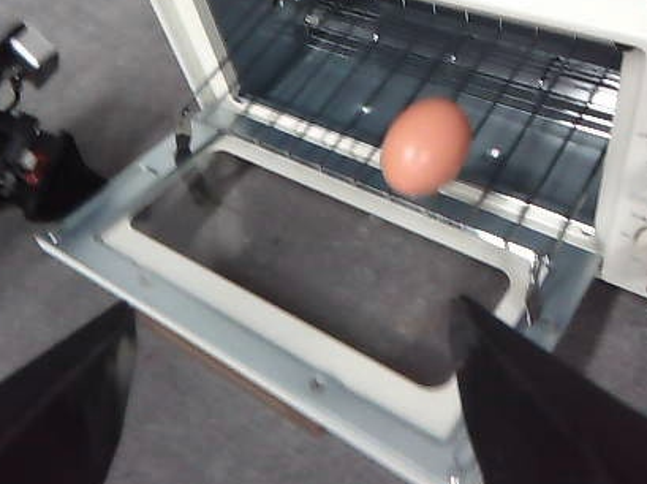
What's the distance to the egg from the camera position? Roughly is fine.
Answer: 37 cm from the camera.
In order to align with the egg, should the arm translate left or right?
Answer: Right.
